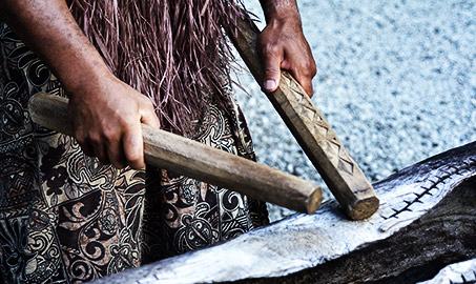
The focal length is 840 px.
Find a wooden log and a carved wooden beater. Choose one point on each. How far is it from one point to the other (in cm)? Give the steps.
Wooden log: pixel (200, 161), depth: about 95.5 cm
Carved wooden beater: pixel (311, 132), depth: about 105.9 cm
Difference in the image plane: about 14.0 cm
Depth difference = 105.9 - 95.5 = 10.4 cm
Total distance = sqrt(difference in the image plane^2 + depth difference^2) = sqrt(14.0^2 + 10.4^2) = 17.4 cm
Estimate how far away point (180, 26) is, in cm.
112.6
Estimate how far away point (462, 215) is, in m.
1.097
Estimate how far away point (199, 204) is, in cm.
122.7
